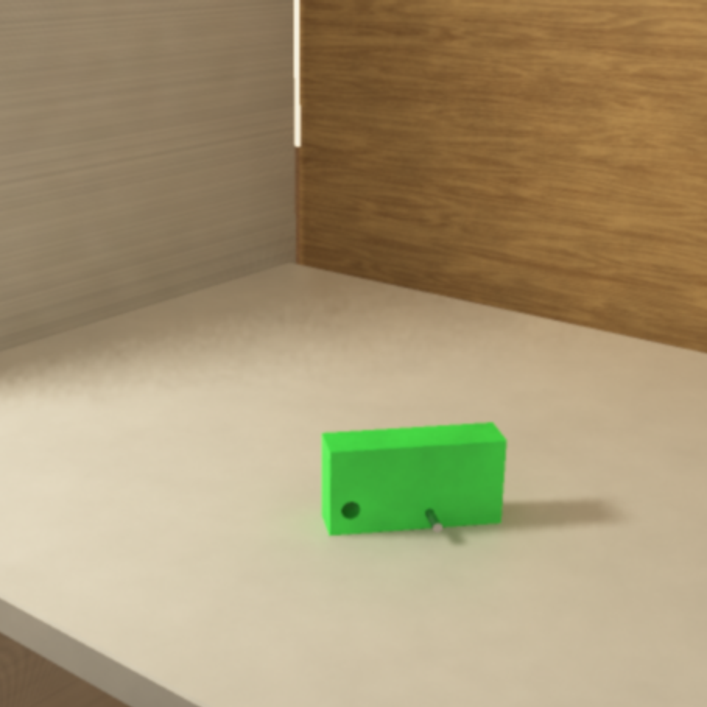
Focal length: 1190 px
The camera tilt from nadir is 71°.
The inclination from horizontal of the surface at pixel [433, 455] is 90°.
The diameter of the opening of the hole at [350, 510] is 0.5 inches.
